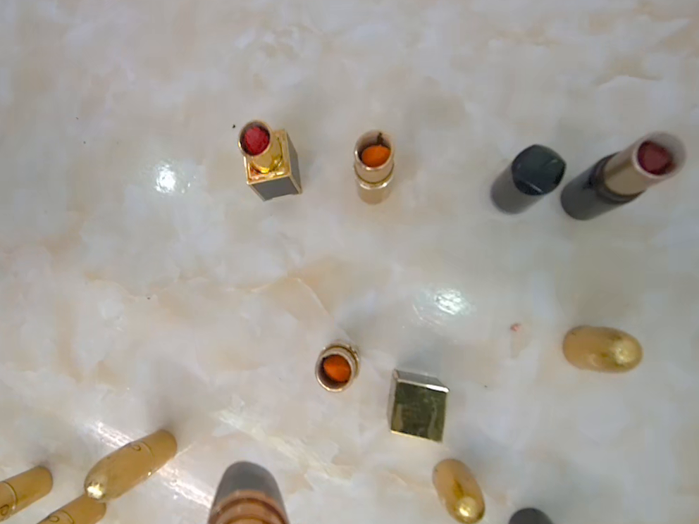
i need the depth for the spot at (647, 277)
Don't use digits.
two hundred fifty-five millimetres

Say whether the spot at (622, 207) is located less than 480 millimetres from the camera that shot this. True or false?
true

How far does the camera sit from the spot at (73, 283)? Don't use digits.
two hundred sixty-seven millimetres

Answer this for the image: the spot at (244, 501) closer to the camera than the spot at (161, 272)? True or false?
true

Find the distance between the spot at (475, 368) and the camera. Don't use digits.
two hundred fifty-three millimetres

